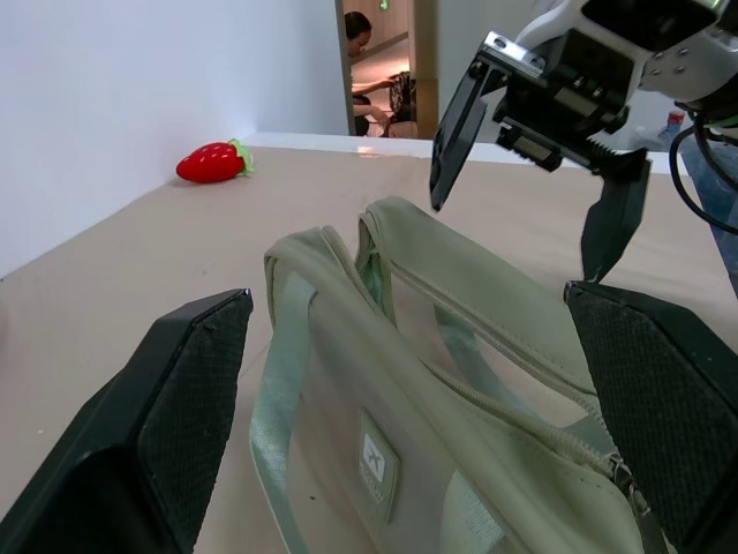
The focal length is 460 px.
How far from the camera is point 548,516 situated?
119mm

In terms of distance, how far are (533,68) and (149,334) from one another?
206 mm

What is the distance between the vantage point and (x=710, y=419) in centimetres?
6.0

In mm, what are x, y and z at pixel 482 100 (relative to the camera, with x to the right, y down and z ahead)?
(51, -82, 212)

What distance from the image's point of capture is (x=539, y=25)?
0.710ft

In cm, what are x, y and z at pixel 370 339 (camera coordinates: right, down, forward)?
(-0.1, 2.5, 17.7)

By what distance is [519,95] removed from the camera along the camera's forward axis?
220mm

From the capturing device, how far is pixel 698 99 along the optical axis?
0.271 meters

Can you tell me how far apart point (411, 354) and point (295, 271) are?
82 millimetres

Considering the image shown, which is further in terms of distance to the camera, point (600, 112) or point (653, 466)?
point (600, 112)

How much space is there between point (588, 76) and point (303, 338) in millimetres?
182

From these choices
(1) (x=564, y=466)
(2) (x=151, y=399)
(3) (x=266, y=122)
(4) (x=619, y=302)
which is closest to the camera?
(2) (x=151, y=399)

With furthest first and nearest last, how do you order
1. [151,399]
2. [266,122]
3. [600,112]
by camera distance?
[266,122] → [600,112] → [151,399]

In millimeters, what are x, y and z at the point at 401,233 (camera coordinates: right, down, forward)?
(17, -24, 256)

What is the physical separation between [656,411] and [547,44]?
199 millimetres

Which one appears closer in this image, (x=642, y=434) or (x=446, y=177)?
(x=642, y=434)

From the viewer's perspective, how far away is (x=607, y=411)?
85 mm

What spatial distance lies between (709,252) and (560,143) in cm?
31.6

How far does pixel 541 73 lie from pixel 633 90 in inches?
1.69

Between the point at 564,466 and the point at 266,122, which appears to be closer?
the point at 564,466

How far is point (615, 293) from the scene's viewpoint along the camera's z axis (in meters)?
0.088

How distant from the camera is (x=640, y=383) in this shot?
0.246ft

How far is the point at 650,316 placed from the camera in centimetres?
7.4
